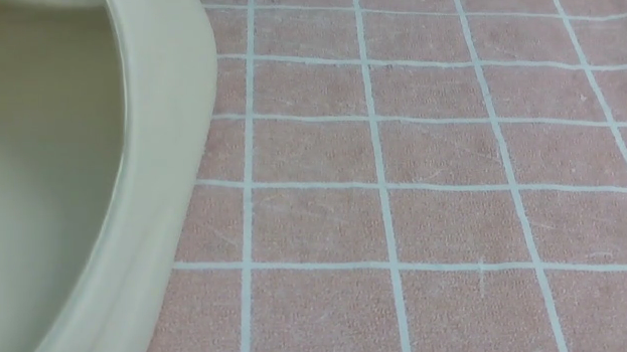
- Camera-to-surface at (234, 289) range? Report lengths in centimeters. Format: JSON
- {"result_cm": 29.7}
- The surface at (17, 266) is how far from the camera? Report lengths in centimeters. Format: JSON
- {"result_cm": 28.2}
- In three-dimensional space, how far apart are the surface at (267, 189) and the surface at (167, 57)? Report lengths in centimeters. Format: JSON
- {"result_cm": 6.1}
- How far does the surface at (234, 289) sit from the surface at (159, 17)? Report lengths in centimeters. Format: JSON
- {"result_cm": 9.5}
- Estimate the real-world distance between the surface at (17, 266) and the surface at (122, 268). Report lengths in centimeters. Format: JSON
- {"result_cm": 4.7}
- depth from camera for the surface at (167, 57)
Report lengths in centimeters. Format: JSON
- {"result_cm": 30.7}
